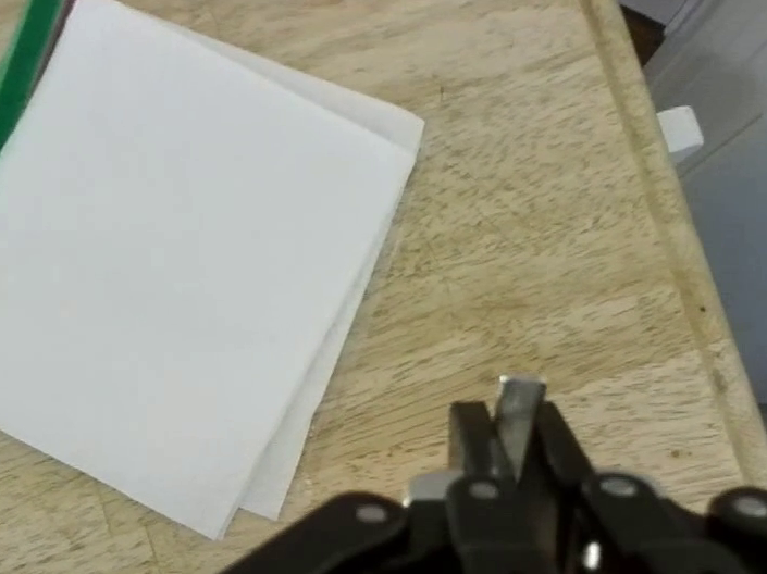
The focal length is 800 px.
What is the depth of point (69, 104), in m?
0.308
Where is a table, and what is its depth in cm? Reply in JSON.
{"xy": [564, 264], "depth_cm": 30.8}
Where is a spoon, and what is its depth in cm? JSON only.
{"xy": [519, 410], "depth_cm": 16.0}
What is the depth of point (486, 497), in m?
0.125
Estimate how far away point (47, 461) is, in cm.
30.4
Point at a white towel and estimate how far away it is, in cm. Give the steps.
Location: (151, 264)
Opposite edges: (67, 464), (264, 59)
Size in the image = √((264 - 67)² + (464 - 59)²) = 450 px
Real size ≈ 17.3 cm
Depth = focal length · real size / size in the image = 800 · 17.3 / 450 = 30.8 cm
